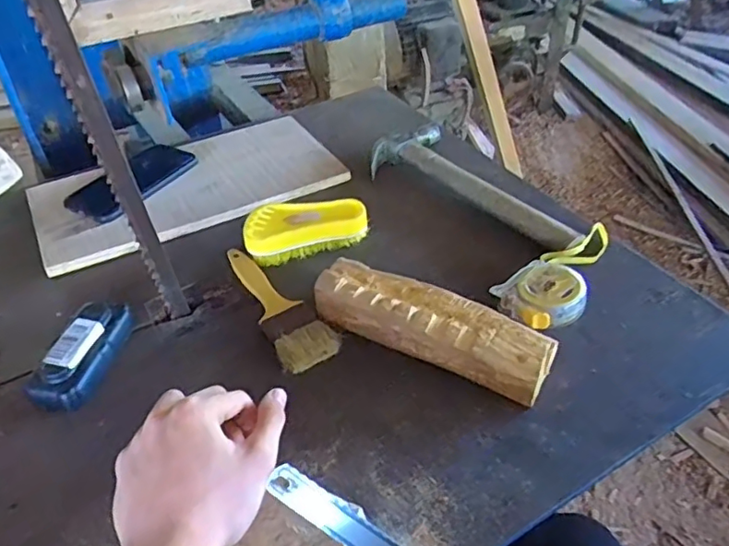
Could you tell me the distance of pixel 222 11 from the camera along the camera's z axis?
0.420 meters

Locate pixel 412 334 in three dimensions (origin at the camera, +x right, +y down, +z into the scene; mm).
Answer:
(39, 50, 474)

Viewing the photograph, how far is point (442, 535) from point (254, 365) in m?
0.203

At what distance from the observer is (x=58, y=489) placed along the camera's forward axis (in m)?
0.414

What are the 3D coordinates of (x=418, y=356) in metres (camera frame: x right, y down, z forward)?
(0.045, 0.070, 0.484)

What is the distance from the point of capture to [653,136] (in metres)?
1.942

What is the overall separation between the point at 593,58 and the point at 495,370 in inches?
91.57

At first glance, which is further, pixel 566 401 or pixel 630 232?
pixel 630 232

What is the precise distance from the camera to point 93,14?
38.1 centimetres

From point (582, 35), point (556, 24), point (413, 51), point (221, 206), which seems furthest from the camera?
point (582, 35)

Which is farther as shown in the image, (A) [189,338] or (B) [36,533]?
(A) [189,338]

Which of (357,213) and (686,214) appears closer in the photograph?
(357,213)

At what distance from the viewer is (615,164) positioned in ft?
6.519

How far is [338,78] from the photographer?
1381mm

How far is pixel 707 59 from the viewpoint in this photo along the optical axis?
2.143 meters

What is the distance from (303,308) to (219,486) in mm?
212

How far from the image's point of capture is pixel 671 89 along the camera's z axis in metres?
2.092

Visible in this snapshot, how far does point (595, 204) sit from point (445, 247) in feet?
4.676

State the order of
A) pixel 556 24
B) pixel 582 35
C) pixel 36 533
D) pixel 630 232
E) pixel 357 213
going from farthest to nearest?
1. pixel 582 35
2. pixel 556 24
3. pixel 630 232
4. pixel 357 213
5. pixel 36 533

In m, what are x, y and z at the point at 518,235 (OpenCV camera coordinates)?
(0.158, -0.038, 0.594)

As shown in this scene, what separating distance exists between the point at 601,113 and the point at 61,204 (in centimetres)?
197.3

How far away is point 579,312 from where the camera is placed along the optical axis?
503 mm

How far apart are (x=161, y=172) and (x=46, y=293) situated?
0.205 m
